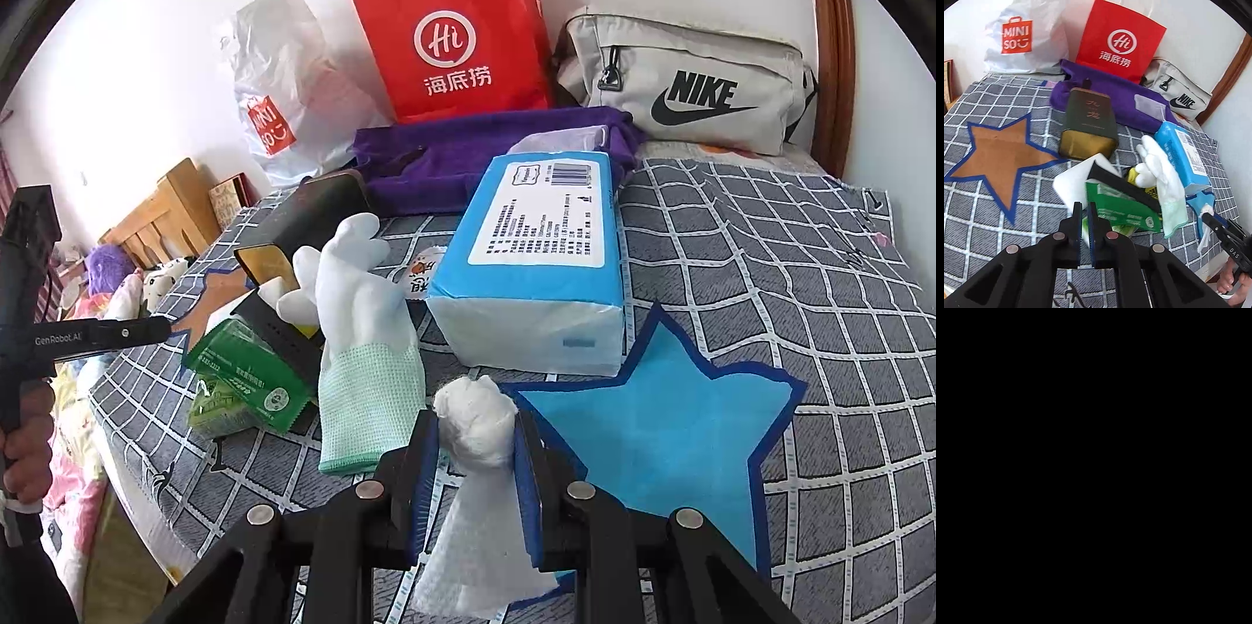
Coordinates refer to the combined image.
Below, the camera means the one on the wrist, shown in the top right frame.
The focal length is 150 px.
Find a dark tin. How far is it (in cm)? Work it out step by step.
Position in the image: (1088, 124)
Endpoints: (1063, 120), (1117, 131)
Size in pixels = √((1117 - 1063)² + (131 - 120)²) = 55 px
Physical size ≈ 7.6 cm
Distance from the camera = focal length · physical size / size in pixels = 150 · 7.6 / 55 = 20.7 cm
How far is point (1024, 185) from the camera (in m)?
0.189
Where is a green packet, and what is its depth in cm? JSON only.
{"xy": [1122, 211], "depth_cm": 17.3}
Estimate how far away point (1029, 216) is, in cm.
17.0
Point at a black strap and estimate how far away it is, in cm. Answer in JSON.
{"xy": [1124, 184], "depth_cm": 19.6}
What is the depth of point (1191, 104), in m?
0.442
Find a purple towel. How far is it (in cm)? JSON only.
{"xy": [1124, 101], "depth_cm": 38.0}
